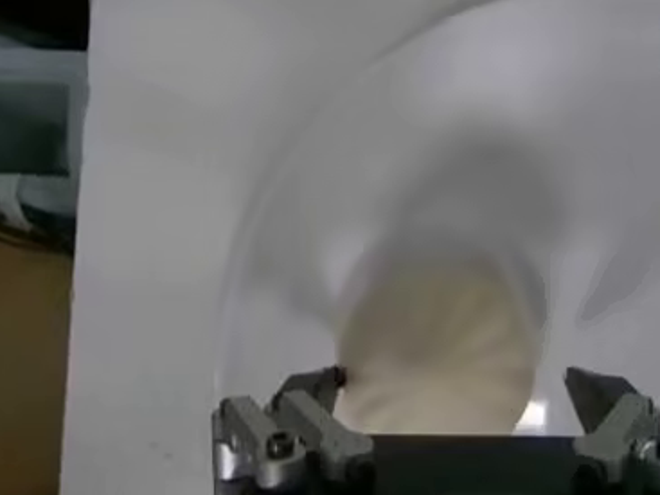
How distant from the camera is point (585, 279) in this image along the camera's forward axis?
248 mm

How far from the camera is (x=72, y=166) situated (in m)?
0.89

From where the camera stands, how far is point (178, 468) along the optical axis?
10.83 inches

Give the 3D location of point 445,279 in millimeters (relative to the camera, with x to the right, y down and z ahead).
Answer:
(48, 13, 244)

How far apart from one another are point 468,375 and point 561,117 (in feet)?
0.39

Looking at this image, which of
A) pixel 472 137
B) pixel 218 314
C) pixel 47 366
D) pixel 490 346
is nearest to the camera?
pixel 490 346

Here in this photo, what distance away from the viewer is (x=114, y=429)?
280 millimetres

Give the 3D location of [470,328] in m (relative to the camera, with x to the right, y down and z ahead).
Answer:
(0.057, 0.033, 0.234)

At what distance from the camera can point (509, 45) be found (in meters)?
0.24

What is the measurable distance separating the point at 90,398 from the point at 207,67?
15.6cm

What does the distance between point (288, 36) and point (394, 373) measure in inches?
6.17

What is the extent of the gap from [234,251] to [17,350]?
96.3 cm

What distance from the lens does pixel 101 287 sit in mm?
284

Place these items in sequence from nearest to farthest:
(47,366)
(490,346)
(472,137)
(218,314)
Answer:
(490,346), (472,137), (218,314), (47,366)

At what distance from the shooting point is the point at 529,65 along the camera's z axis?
0.24 metres

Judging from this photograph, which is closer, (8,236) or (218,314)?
(218,314)

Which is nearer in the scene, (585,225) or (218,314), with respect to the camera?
(585,225)

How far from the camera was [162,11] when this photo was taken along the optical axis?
0.29 m

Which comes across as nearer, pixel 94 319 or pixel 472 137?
pixel 472 137

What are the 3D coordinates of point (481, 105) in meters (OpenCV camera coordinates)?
(0.065, -0.061, 0.250)

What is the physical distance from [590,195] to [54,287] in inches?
40.15

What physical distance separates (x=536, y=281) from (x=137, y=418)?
0.19m

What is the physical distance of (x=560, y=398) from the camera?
0.817ft
